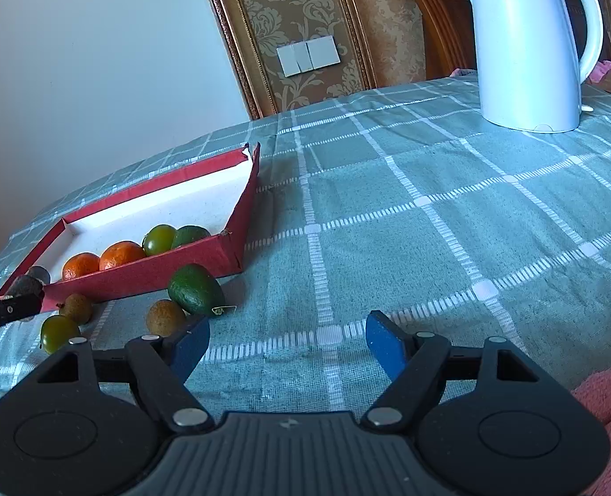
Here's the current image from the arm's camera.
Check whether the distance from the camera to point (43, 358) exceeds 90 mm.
Yes

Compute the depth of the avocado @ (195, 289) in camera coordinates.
It's about 195 mm away.

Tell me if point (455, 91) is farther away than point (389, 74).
No

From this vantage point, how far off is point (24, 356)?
I'd say 208 mm.

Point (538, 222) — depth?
Roughly 193 mm.

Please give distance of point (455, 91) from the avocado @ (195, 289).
approx 562 mm

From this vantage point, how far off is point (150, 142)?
865 mm or so.

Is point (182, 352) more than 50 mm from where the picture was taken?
Yes

